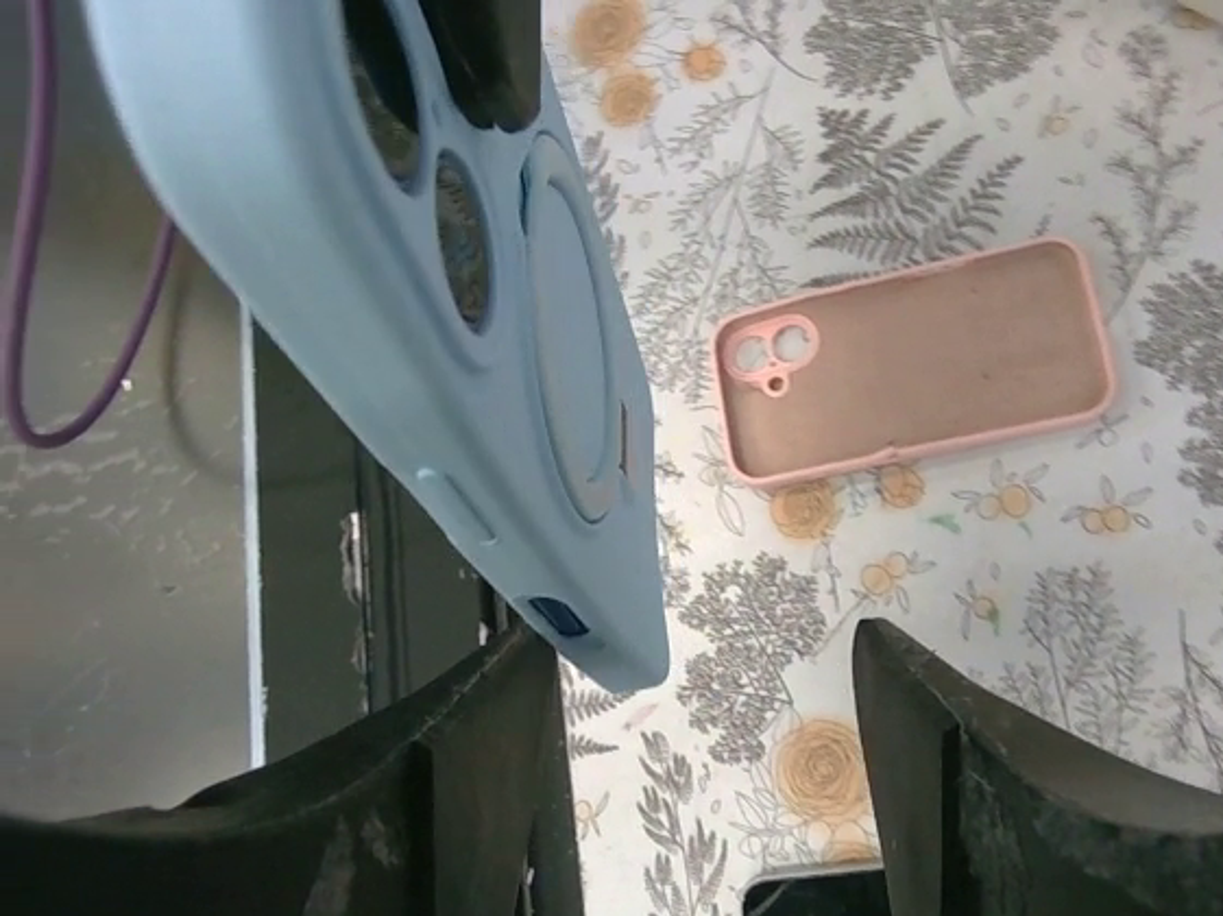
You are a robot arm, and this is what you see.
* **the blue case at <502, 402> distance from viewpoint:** 8.9 centimeters
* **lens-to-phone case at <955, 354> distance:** 33.9 centimeters
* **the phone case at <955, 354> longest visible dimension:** 15.3 centimeters
